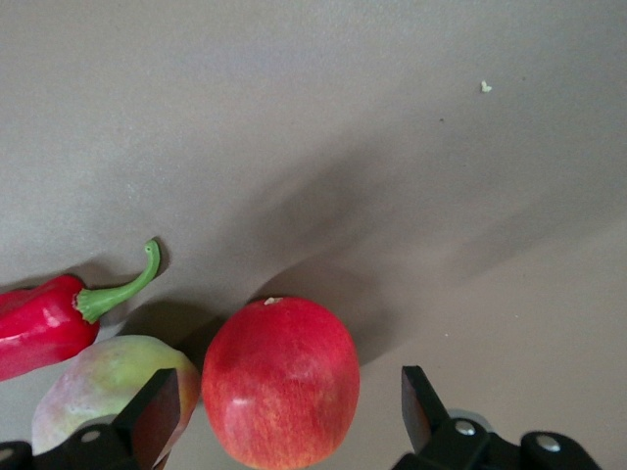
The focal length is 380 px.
Pulling the chili pepper at pixel (49,320) to centre it in the picture: is the leading edge its left or right side? Answer in JSON. -> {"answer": "right"}
From the camera's view, to catch the fruit at pixel (281,367) before it topples sideways into the chili pepper at pixel (49,320), put the support on its left or right side? Answer in JSON. -> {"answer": "left"}
